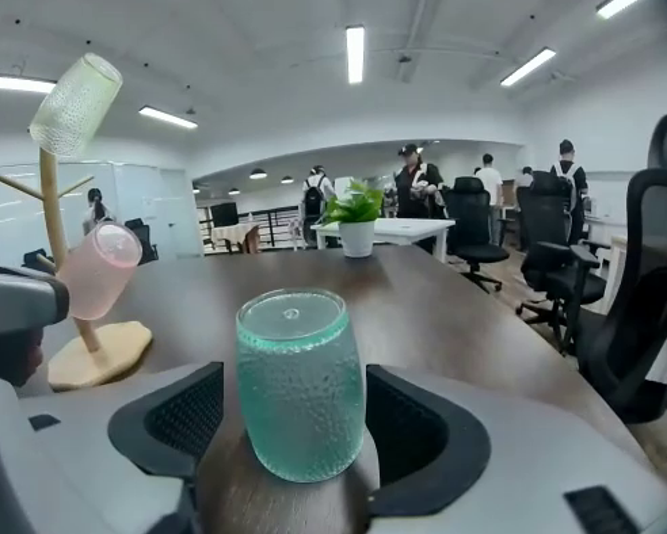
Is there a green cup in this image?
yes
